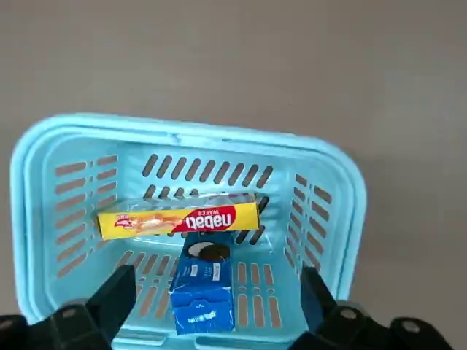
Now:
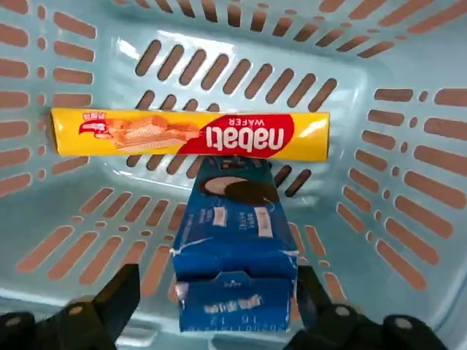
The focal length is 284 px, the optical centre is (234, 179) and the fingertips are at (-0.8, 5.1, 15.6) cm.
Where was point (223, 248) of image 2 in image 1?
[193, 289]
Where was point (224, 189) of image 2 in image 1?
[198, 252]
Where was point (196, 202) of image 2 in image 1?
[182, 262]
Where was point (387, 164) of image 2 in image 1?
[301, 224]
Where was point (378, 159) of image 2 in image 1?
[298, 220]
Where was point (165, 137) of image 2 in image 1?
[163, 225]
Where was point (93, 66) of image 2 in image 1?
[116, 177]
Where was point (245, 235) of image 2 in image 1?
[205, 280]
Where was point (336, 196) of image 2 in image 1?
[283, 243]
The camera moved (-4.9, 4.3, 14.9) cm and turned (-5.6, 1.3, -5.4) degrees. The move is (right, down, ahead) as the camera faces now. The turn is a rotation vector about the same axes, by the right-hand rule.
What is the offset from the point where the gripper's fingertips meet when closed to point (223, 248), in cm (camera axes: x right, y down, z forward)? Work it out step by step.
Same point in image 1: (193, 289)
Lens distortion: small
Corrected for the turn = (193, 289) rotated by (5.6, -1.3, 5.4) degrees = (179, 254)
Disparity in x = 179 - 223 = -44 px
Pixels from centre = 179 - 234 = -55 px
Depth = (focal length * move right - pixels from centre * move ahead) / disparity = (284 * (-4.9) - (-55) * 14.9) / (-44) = (-1391.6 - (-819.5)) / (-44) = -572.1 / (-44) = 13.0 cm
Right of the camera = (x - centre x) * depth / focal length = (223 - 234) * 13.0 / 284 = -0.5 cm
Down from the camera = (y - centre y) * depth / focal length = (248 - 179) * 13.0 / 284 = 3.2 cm
Offset = (right, down, depth) - fingertips = (-0.5, 3.2, 13.0) - (-0.8, 5.1, 15.6) = (0.3, -1.9, -2.6) cm
Between the fingers? no
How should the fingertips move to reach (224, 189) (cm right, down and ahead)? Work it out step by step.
Same point in image 1: (198, 252)
Lens distortion: small
Corrected for the turn = (198, 252) rotated by (5.6, -1.3, 5.4) degrees = (187, 219)
Disparity in x = 187 - 224 = -37 px
Pixels from centre = 187 - 234 = -47 px
Depth = (focal length * move right - pixels from centre * move ahead) / disparity = (284 * (-4.9) - (-47) * 14.9) / (-37) = (-1391.6 - (-700.3)) / (-37) = -691.3 / (-37) = 18.7 cm
Right of the camera = (x - centre x) * depth / focal length = (224 - 234) * 18.7 / 284 = -0.7 cm
Down from the camera = (y - centre y) * depth / focal length = (189 - 179) * 18.7 / 284 = 0.7 cm
Offset = (right, down, depth) - fingertips = (-0.7, 0.7, 18.7) - (-0.8, 5.1, 15.6) = (0.1, -4.4, 3.1) cm
Between the fingers? no
